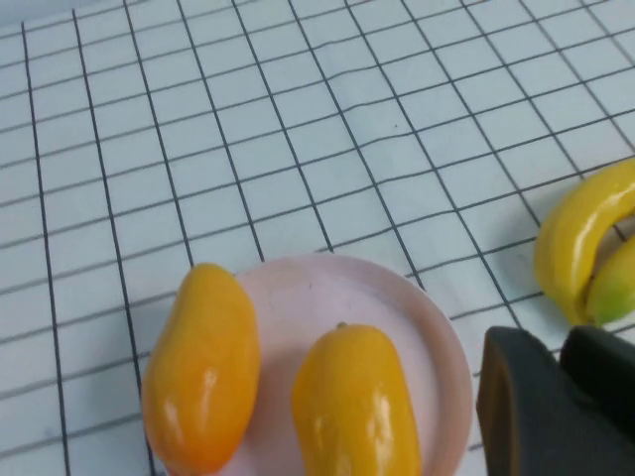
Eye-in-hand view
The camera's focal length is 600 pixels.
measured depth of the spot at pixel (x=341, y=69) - 20.2 inches.
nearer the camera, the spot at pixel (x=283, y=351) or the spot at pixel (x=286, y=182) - The spot at pixel (x=283, y=351).
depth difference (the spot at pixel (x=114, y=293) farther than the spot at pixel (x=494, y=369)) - 12.5 inches.
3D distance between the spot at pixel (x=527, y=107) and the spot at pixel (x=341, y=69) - 6.1 inches.
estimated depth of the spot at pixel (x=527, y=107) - 18.6 inches.
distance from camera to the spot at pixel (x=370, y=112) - 19.1 inches.
